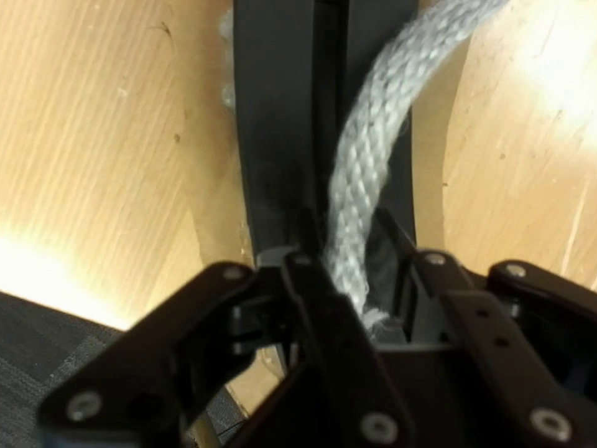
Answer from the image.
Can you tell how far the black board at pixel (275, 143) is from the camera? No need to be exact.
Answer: Close to 166 millimetres.
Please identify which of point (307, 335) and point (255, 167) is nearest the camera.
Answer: point (307, 335)
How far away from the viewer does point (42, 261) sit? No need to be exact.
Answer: Its depth is about 234 millimetres.
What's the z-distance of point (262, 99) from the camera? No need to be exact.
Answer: Depth: 163 millimetres.
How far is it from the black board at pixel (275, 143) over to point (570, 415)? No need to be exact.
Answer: Straight line: 122 millimetres.
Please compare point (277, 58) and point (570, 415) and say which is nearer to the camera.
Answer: Point (570, 415) is in front.
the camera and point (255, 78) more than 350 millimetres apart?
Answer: Nope.
